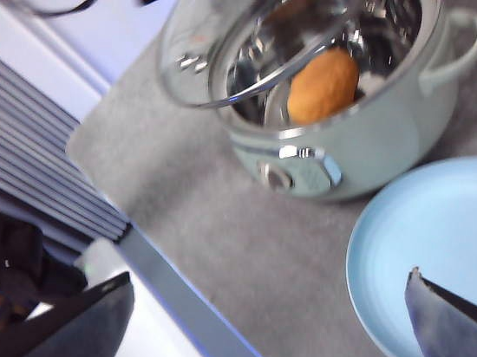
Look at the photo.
gripper move toward the steamer at [368, 129]:
0.083 m to the right, then 0.013 m up, then 0.221 m forward
Gripper-view vertical move to the golden-brown potato at [324, 85]:
Up
the plate at [456, 250] offset from the gripper tips along pointing direction:
0.202 m
the golden-brown potato at [324, 85] offset from gripper (L/R):
0.054 m to the right
the plate at [456, 250] lateral side relative to the gripper:
Right
TCP approach distance the golden-brown potato at [324, 85]:
0.294 m
